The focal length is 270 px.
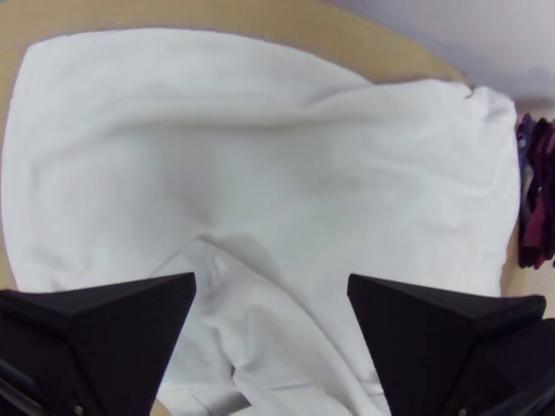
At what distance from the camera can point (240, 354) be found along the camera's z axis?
174mm

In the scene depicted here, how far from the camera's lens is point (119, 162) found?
0.134m

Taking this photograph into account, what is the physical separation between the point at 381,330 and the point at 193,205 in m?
0.123

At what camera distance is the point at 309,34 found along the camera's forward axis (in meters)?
0.174

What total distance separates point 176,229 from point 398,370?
0.448ft

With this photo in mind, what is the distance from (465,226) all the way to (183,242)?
32.6 centimetres

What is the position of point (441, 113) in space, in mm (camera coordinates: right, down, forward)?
(184, -106, 244)

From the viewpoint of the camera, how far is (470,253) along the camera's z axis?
0.967ft

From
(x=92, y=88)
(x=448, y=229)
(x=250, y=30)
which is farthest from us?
(x=448, y=229)

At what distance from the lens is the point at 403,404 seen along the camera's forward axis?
0.060 metres

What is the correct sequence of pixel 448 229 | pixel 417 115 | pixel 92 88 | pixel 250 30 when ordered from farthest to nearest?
pixel 448 229 → pixel 417 115 → pixel 250 30 → pixel 92 88

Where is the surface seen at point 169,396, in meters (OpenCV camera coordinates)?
(-0.083, 0.146, 0.155)

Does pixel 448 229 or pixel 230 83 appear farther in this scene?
pixel 448 229

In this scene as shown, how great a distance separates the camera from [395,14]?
0.768 feet

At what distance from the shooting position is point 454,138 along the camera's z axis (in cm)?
25.8

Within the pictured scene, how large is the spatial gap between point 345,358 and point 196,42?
0.929ft

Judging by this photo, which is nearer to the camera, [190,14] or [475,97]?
[190,14]

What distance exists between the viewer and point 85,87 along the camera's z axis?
11.9 centimetres

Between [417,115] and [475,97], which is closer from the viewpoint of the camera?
[417,115]

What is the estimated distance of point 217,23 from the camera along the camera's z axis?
0.482 feet

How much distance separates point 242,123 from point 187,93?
1.58 inches

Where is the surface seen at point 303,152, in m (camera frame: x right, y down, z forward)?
(0.018, -0.038, 0.180)

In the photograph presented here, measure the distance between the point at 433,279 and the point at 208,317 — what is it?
0.244 meters
